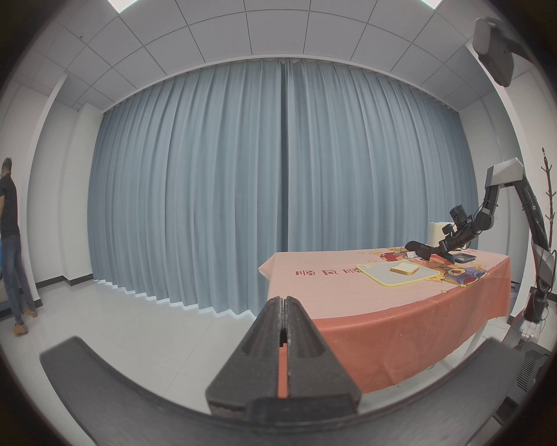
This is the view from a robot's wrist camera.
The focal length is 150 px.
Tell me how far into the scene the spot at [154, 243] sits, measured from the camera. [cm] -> It's roughly 130cm from the lens.
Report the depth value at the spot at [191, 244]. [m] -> Estimated at 1.32m.
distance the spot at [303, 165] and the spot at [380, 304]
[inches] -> ~48in
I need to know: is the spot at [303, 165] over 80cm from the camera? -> yes
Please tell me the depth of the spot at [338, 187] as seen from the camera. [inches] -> The depth is 51in.
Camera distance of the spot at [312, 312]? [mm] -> I'd estimate 265mm.
